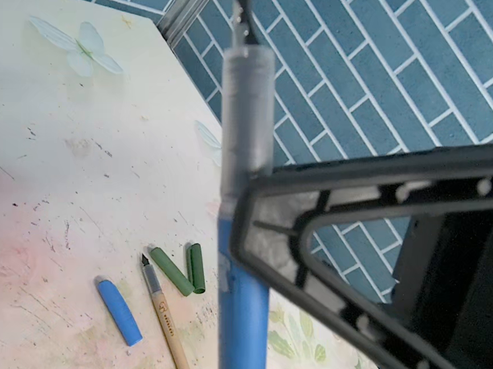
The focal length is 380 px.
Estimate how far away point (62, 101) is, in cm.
40.3
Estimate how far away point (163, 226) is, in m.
0.423
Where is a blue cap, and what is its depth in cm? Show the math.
Pixel: (108, 290)
Edges: (102, 279), (137, 343)
Apparent size = √((137 - 102)² + (343 - 279)²) = 73 px
Physical size ≈ 5.9 cm
Depth = focal length · physical size / apparent size = 380 · 5.9 / 73 = 30.7 cm
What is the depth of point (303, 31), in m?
0.612
